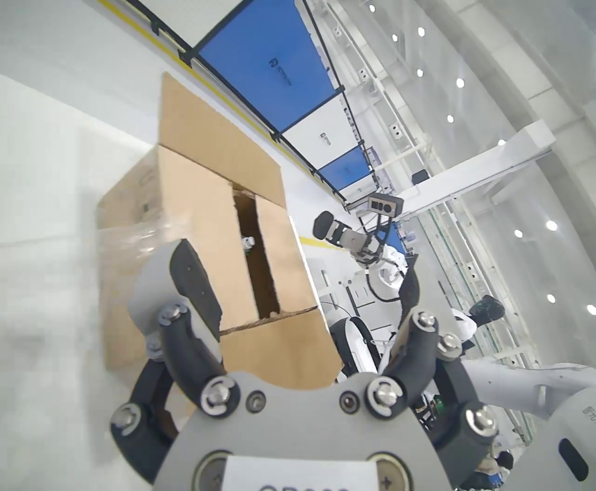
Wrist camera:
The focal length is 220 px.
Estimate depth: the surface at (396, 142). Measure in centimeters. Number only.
786.9
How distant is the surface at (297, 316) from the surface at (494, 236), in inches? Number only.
408.3
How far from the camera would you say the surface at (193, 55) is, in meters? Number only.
1.896
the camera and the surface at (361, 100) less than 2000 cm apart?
Yes
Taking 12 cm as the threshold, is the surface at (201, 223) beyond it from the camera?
Yes
